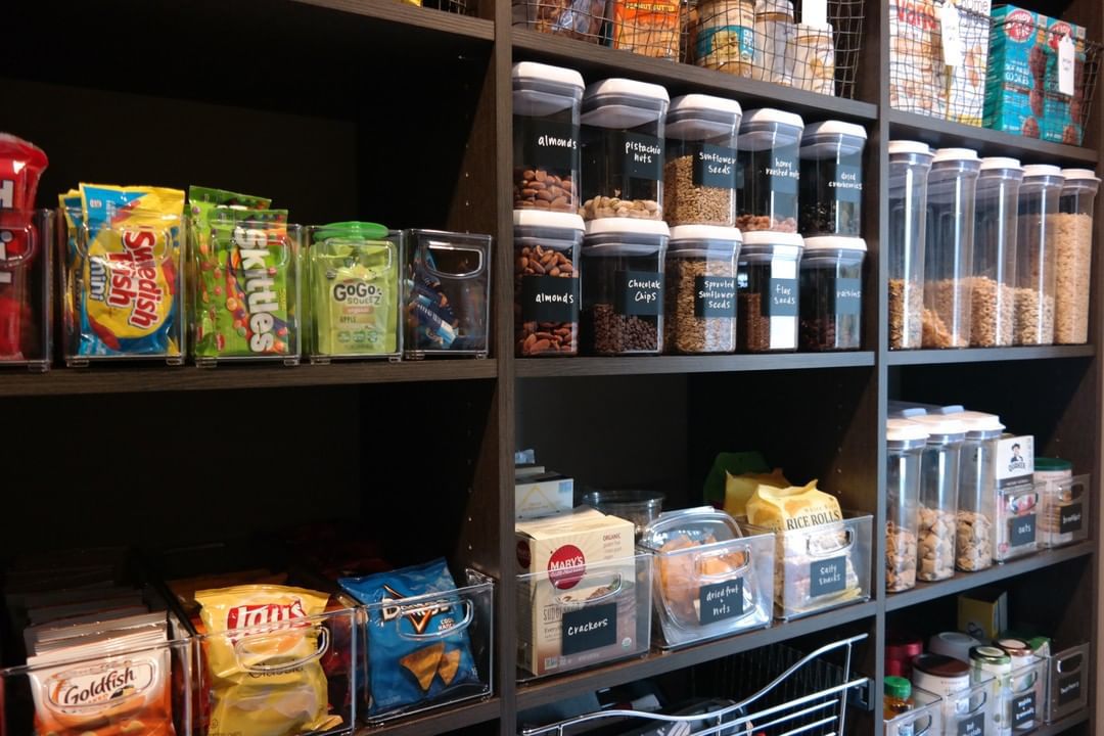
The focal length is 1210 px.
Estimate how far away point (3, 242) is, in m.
1.142
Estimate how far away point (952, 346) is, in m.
1.840
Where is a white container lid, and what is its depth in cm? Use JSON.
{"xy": [548, 220], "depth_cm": 141.6}
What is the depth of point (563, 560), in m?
1.444
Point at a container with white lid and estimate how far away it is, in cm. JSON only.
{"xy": [908, 239], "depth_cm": 179.5}
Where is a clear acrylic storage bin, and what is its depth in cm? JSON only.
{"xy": [451, 639], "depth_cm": 136.9}
